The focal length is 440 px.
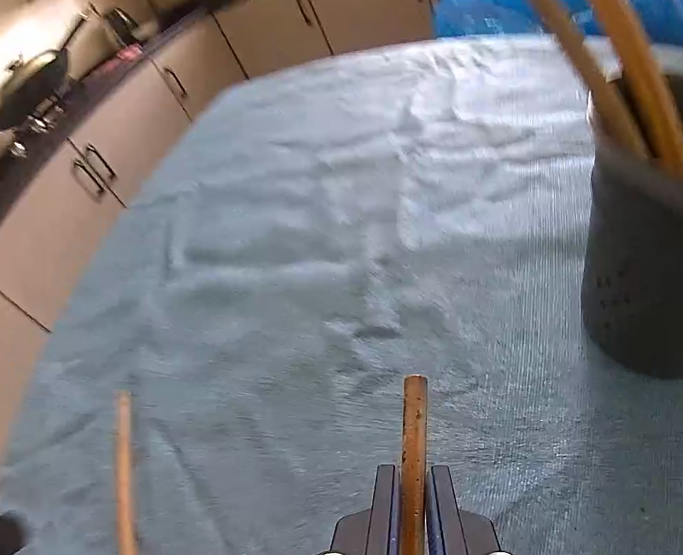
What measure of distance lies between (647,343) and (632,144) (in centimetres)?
7.6

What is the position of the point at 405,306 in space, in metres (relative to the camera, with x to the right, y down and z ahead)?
(0.031, 0.014, 0.208)

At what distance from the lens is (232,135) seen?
422 millimetres

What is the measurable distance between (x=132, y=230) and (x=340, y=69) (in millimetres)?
269

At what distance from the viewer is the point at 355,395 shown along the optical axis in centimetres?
18.7

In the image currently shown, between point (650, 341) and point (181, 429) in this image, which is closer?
point (650, 341)

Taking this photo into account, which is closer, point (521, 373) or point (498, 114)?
point (521, 373)

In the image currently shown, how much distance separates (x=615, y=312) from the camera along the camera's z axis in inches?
5.38

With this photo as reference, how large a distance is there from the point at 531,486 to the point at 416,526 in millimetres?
69

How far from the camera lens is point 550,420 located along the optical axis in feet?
0.486

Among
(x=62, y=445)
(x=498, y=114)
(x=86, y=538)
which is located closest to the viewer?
(x=86, y=538)

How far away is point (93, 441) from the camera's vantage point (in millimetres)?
233

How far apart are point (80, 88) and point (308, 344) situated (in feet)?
4.856

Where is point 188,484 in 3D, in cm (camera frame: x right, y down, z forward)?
(-8.0, 9.8, 18.9)

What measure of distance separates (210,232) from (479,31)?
49.1 cm

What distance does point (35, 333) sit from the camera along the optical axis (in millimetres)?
821

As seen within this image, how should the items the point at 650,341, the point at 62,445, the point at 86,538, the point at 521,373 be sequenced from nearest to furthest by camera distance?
1. the point at 650,341
2. the point at 521,373
3. the point at 86,538
4. the point at 62,445

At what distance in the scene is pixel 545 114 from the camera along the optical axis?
27.5cm

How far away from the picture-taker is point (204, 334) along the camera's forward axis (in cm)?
24.9

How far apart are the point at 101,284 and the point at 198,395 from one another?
0.190 metres

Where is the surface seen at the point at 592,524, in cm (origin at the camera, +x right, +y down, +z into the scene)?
(8.8, 8.5, 11.7)

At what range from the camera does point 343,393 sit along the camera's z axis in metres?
0.191
